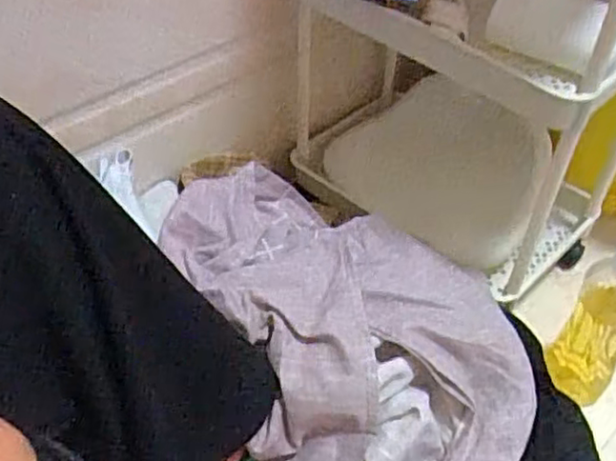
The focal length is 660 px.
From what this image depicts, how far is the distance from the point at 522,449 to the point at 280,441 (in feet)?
0.74

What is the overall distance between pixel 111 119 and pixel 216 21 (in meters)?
0.17

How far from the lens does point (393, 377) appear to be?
2.026ft

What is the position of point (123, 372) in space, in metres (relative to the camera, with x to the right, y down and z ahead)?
(-0.127, 0.098, 0.459)

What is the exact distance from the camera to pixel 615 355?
2.308ft

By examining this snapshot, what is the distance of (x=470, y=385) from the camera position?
632mm

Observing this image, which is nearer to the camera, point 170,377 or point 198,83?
point 170,377

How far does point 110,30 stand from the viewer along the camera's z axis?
25.95 inches

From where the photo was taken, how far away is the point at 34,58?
24.00 inches

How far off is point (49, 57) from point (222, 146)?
10.34 inches

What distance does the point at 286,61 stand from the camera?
0.83 metres

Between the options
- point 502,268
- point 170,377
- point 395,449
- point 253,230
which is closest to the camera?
point 170,377

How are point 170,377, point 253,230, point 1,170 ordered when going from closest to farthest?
point 1,170 < point 170,377 < point 253,230

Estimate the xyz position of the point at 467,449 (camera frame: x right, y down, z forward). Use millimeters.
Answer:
(146, 200, 604)

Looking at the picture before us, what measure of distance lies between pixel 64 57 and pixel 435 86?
1.556 ft

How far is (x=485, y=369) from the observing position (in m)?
0.63

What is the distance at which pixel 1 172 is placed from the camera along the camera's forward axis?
15.42 inches

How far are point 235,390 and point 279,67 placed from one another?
43.7 cm

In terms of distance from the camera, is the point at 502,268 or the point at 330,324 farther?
the point at 502,268

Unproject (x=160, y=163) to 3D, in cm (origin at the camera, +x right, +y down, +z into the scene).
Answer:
(-17.6, -8.0, 79.4)

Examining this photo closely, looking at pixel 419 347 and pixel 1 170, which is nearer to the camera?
pixel 1 170

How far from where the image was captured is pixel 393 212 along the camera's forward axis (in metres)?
0.94

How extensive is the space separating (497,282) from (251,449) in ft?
1.19
